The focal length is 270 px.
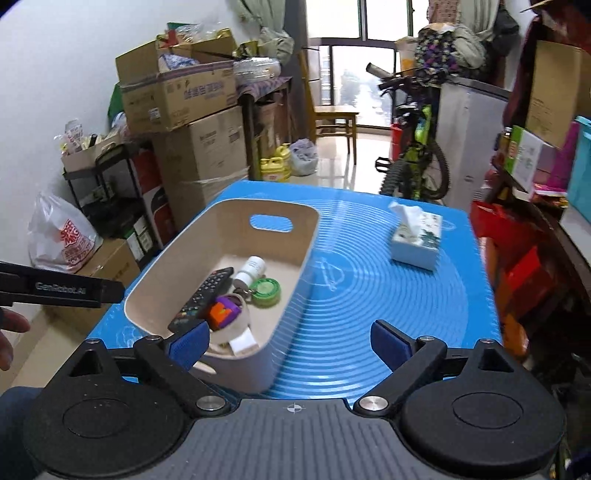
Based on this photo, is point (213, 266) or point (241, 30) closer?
point (213, 266)

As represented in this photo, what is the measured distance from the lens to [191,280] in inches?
17.47

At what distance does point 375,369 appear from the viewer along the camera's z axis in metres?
0.344

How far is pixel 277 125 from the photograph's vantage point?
71.24 inches

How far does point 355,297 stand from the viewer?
44.9 centimetres

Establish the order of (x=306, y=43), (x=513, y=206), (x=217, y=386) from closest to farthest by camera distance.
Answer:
1. (x=217, y=386)
2. (x=513, y=206)
3. (x=306, y=43)

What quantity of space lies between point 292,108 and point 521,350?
222.1 centimetres

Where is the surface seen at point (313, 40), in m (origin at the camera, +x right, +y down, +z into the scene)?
(0.184, -2.185, 2.100)

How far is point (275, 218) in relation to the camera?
64.7 centimetres

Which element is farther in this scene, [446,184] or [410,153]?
[446,184]

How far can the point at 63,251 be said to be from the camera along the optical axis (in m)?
0.819

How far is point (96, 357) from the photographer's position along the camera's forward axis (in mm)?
70

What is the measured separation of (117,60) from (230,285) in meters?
1.051

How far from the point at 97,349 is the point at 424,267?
20.36 inches

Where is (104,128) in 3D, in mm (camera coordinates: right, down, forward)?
(-1047, -728, 1129)

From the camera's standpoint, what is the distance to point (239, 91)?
45.50 inches

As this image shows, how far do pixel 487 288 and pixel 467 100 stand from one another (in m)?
1.209

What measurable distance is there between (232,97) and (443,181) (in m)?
1.227

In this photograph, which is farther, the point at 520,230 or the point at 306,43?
the point at 306,43

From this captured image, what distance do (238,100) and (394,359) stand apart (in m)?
1.391

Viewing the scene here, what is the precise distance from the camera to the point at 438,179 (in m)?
1.462

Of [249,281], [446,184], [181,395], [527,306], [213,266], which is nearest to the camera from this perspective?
[181,395]

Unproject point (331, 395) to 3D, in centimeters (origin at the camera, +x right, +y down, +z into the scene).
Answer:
(4.7, 17.2, 32.0)
